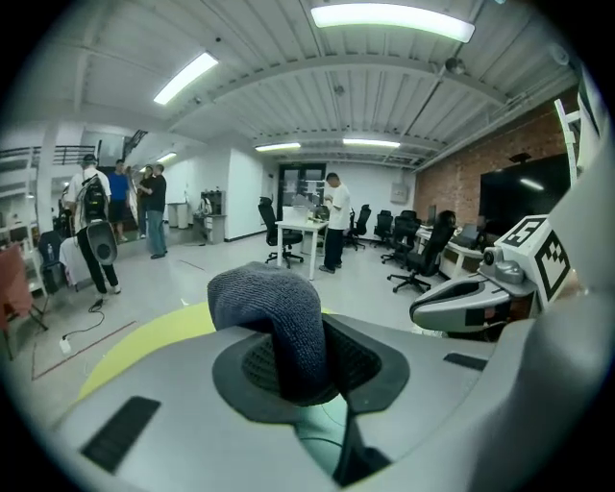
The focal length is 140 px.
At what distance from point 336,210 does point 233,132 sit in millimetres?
3409

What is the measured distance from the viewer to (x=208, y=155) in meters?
3.26

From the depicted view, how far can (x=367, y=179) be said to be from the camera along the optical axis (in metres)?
4.63

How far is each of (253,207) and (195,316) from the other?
4415 millimetres

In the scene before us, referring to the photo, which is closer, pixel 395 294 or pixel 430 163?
pixel 395 294

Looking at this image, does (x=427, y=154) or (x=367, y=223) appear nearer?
(x=427, y=154)

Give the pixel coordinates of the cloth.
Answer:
(273, 316)

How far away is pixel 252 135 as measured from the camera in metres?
3.30

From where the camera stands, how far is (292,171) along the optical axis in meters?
5.30

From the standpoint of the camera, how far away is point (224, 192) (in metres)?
3.30

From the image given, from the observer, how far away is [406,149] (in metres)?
3.11

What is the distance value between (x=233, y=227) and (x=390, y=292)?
12.301ft

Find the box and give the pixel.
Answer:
(322, 433)

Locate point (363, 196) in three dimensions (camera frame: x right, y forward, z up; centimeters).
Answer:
(204.7, 478.3, 164.3)

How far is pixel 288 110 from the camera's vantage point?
90.26 inches

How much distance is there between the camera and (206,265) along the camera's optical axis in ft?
6.94

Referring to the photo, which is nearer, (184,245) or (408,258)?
(408,258)

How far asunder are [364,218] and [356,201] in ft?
4.38

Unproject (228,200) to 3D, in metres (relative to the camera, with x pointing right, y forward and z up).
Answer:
(-1.942, 3.355, 1.084)
